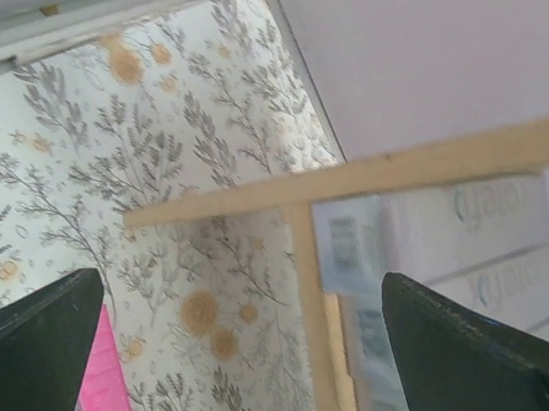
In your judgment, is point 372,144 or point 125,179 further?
point 372,144

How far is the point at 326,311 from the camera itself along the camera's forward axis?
0.222m

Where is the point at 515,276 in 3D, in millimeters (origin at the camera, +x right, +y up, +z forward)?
(131, -39, 267)

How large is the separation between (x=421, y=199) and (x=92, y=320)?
147 millimetres

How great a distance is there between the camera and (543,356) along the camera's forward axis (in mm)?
83

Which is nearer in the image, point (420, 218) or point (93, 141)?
point (420, 218)

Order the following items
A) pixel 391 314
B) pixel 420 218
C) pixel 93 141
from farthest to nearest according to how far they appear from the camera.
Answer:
pixel 93 141 → pixel 420 218 → pixel 391 314

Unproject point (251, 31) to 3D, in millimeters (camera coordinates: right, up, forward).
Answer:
(-24, 178, 498)

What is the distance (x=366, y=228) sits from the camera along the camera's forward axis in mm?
201

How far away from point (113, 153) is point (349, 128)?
0.936 ft

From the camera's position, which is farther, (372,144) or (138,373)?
(372,144)

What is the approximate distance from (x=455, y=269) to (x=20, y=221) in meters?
0.290

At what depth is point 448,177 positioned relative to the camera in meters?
0.172

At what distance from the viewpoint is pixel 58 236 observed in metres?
0.353

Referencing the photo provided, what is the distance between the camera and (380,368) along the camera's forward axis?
7.98 inches

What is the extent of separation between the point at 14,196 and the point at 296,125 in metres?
0.294

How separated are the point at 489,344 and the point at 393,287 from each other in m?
0.053

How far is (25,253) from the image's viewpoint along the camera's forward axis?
13.26 inches

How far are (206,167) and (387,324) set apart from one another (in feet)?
1.056

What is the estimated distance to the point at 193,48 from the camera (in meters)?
0.450

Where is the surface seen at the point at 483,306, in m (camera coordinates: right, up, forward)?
(0.103, -0.050, 0.243)

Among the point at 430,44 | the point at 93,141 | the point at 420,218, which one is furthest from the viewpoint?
the point at 430,44

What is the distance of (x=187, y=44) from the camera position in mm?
446
